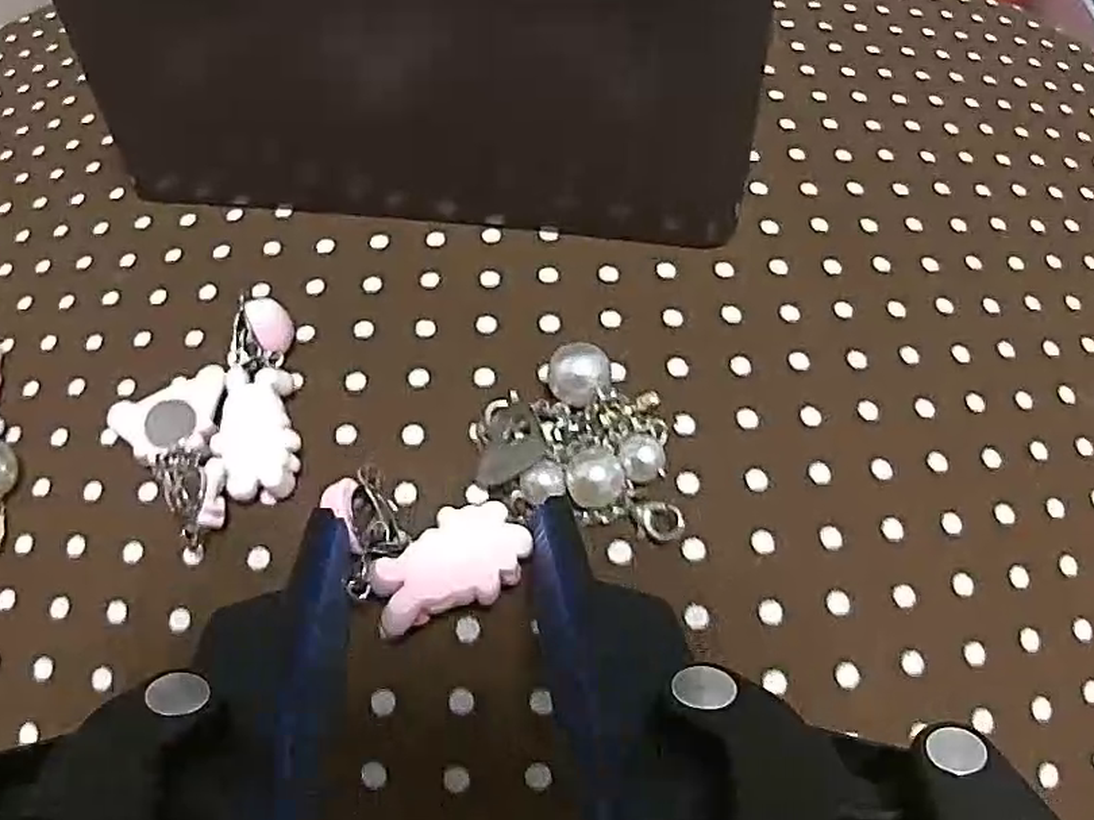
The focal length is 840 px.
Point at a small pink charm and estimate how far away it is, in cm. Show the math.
Position in the image: (473, 550)
Edges: (434, 524), (464, 605)
Size in the image = √((464 − 434)² + (605 − 524)²) = 86 px
Physical size ≈ 1.3 cm
Depth = focal length × physical size ÷ size in the image = 840 × 1.3 ÷ 86 = 12.7 cm
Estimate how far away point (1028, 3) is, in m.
0.962
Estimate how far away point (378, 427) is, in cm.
14.8
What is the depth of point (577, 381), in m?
0.139
